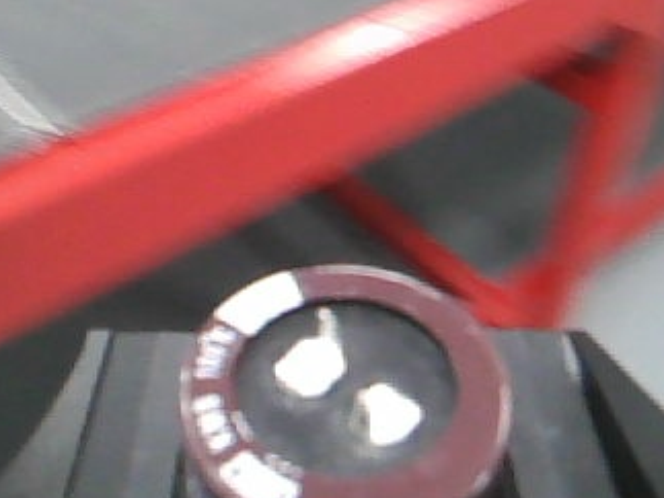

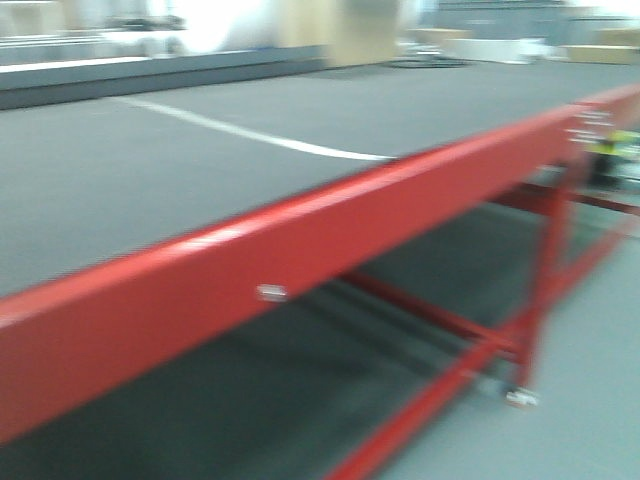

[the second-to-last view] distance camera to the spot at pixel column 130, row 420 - 4 inches.
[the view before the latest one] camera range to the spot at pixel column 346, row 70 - 26 inches.
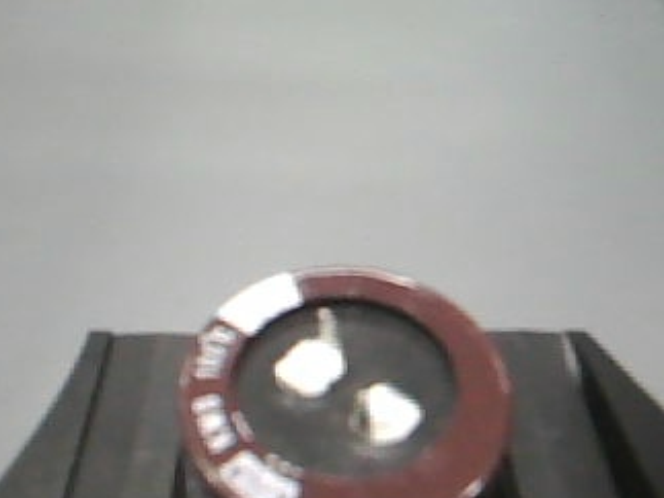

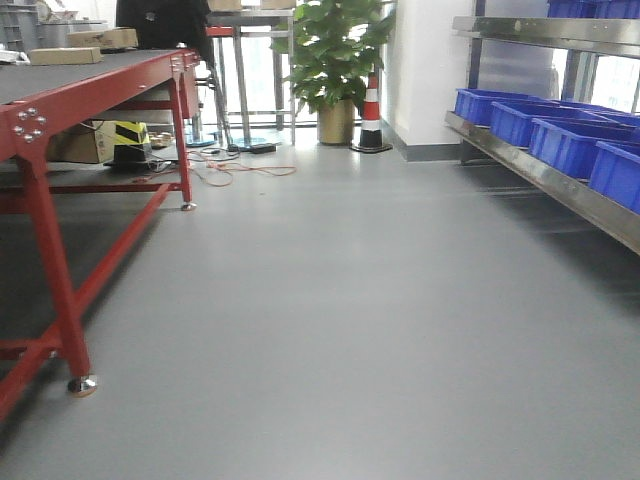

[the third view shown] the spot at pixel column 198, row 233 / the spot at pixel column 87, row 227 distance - 7 inches.
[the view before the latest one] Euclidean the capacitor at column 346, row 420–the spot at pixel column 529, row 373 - 1 inch.
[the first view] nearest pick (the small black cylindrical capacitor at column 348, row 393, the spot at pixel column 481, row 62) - The small black cylindrical capacitor at column 348, row 393.
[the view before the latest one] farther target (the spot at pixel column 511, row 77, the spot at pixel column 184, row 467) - The spot at pixel column 511, row 77.
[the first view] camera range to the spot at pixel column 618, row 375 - 4 inches.
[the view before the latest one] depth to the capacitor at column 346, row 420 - 4 inches.
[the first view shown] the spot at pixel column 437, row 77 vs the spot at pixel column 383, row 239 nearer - The spot at pixel column 437, row 77.
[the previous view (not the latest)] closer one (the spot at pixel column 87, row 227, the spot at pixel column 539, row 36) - The spot at pixel column 87, row 227.
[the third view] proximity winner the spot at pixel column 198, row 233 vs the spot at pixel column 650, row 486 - The spot at pixel column 650, row 486.
